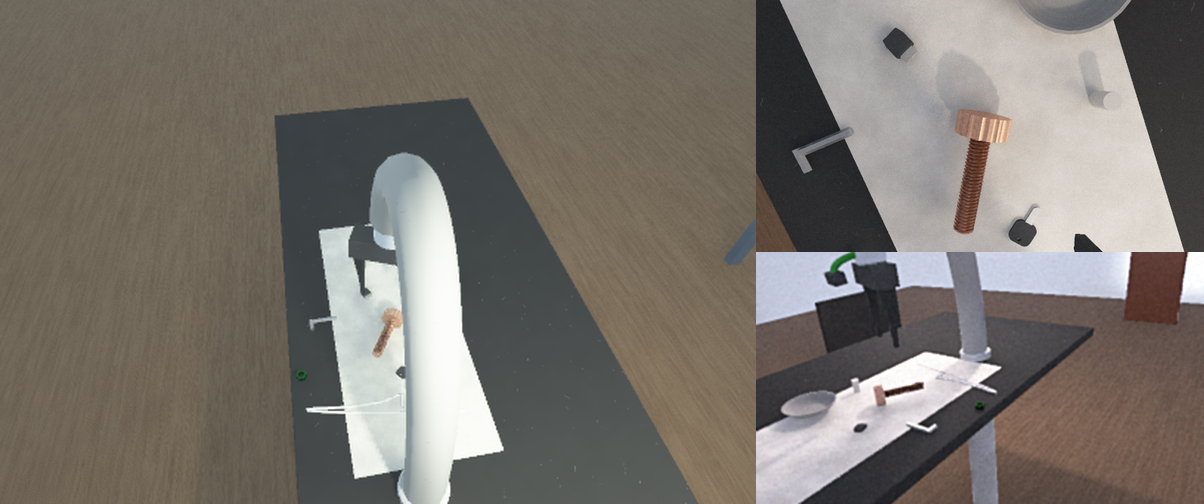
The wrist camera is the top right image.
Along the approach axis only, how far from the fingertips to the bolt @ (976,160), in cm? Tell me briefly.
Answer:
Estimated 11.1 cm.
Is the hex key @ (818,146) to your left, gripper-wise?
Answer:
yes
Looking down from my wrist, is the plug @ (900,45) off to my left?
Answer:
yes
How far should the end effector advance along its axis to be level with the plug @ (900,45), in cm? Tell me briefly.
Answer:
13.0 cm from the fingertips.
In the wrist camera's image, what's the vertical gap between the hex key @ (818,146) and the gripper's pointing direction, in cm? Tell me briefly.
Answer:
Should be 2.1 cm up.
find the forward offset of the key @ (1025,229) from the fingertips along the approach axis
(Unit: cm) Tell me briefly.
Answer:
14.0 cm along the approach axis.
